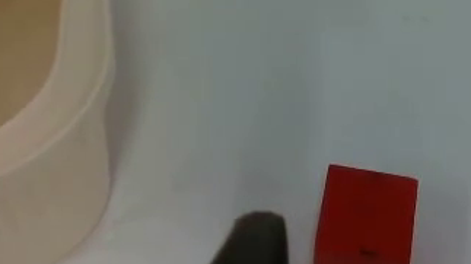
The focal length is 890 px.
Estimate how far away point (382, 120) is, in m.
0.57
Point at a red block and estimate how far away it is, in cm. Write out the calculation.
Pixel: (366, 229)
Endpoints: (319, 223), (413, 239)
Span in pixels = √((413 − 319)² + (239 − 223)²) = 95 px
Actual span ≈ 5.0 cm
Distance from the camera = focal length × actual span ÷ span in pixels = 890 × 5.0 ÷ 95 = 46.8 cm
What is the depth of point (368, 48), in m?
0.60
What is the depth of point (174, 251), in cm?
50.4
